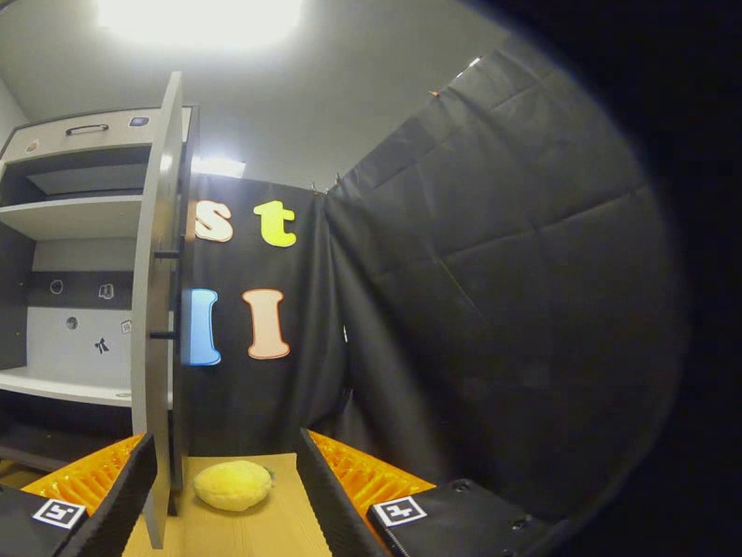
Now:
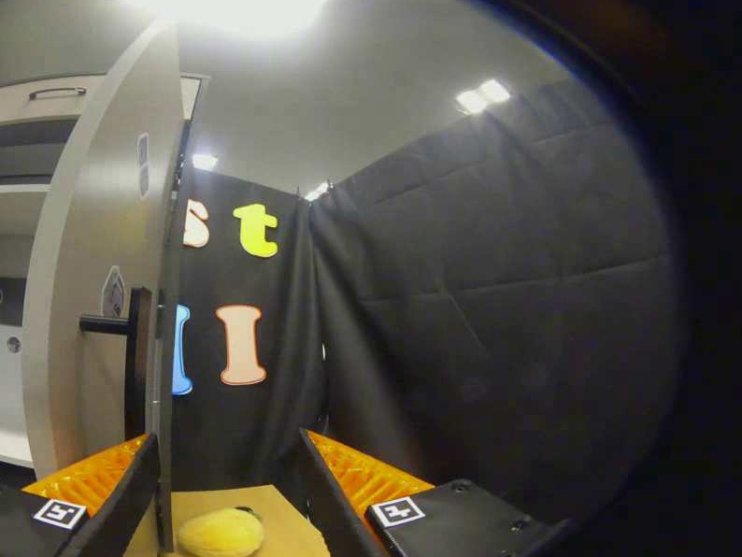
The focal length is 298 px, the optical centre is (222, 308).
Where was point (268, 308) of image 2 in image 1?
[290, 291]
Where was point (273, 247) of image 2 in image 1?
[292, 237]
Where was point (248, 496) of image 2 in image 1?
[268, 461]
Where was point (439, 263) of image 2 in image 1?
[429, 233]
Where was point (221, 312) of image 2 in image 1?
[246, 296]
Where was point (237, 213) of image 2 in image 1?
[257, 210]
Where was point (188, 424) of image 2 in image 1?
[217, 392]
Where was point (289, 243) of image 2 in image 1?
[307, 233]
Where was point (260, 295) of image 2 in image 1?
[282, 280]
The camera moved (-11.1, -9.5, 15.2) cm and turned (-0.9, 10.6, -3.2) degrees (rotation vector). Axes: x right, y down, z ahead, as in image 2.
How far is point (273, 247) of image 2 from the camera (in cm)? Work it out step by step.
In image 1: (292, 237)
Lens distortion: too large to triangulate
Depth ≈ 120.0 cm
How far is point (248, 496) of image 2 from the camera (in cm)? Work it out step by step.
In image 1: (268, 461)
Lens distortion: too large to triangulate
Depth ≈ 77.5 cm
